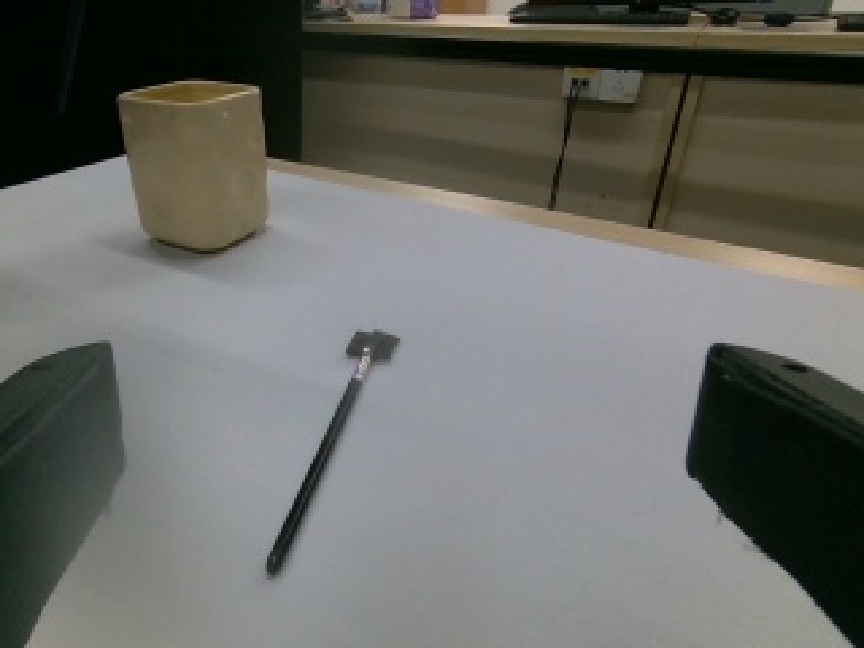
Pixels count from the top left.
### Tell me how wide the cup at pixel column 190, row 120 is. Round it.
about 10 cm

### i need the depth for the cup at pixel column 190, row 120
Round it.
about 39 cm

